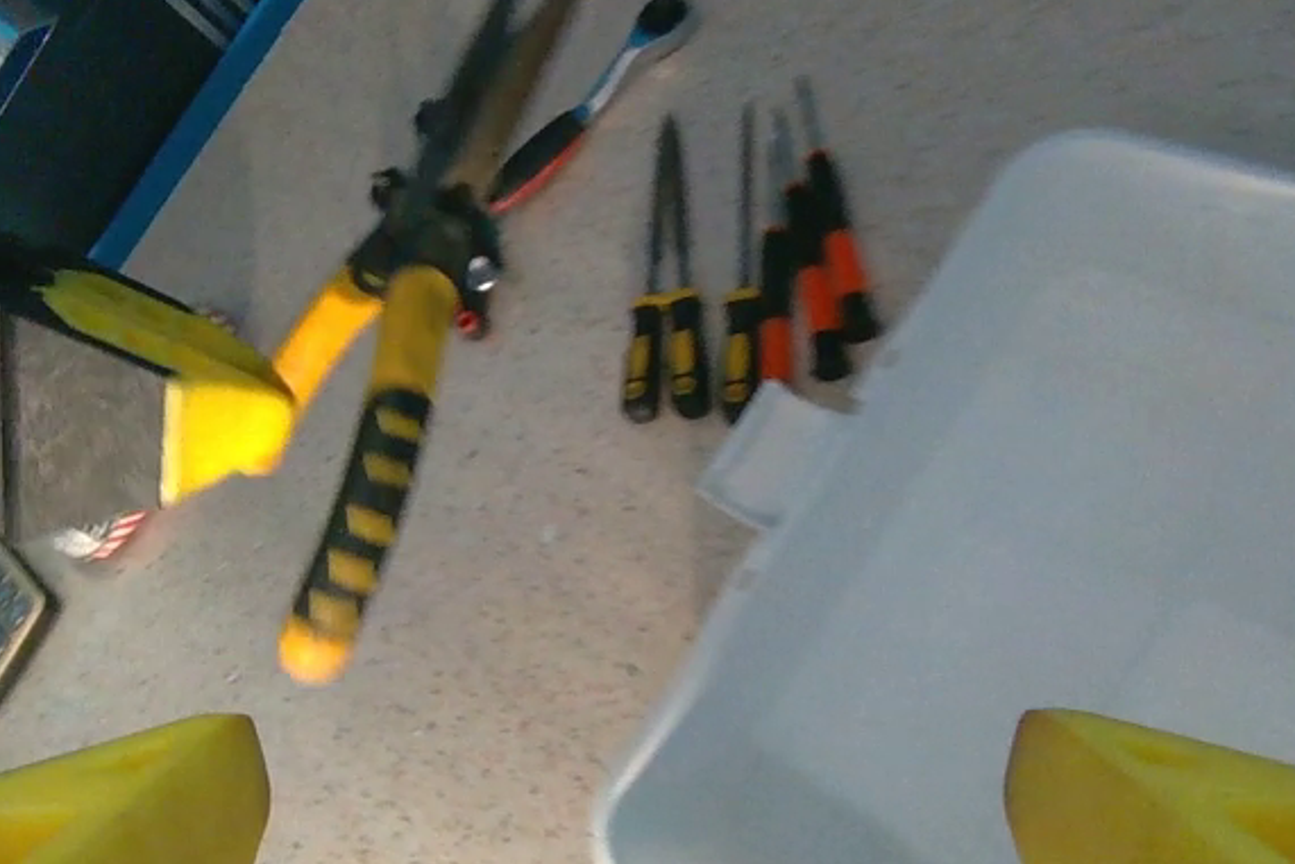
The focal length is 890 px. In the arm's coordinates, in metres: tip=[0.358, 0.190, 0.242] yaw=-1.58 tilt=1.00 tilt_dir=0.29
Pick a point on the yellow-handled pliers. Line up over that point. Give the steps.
Yellow-handled pliers: pixel (418, 261)
Spot straight below the gripper: (940, 833)
Gap right in the image ≈ -0.062 m
Gap up in the image ≈ 0.105 m
Image right, in the arm's axes = (cos(yaw), sin(yaw)) = (cos(-1.58), sin(-1.58)) = (-0.009, -1.000)
Image up, in the arm's axes = (-sin(yaw), cos(yaw)) = (1.000, -0.009)
Move = gap right × image right + gap up × image up = -0.062 × (-0.009, -1.000) + 0.105 × (1.000, -0.009) = (0.106, 0.061) m
Goal = tip + move = (0.358, 0.190) + (0.106, 0.061) = (0.464, 0.251) m
Length of the move = √(0.106² + 0.061²) = 0.122 m
Already lined up (within 0.02 m)? 0.122 ≥ 0.02, so no
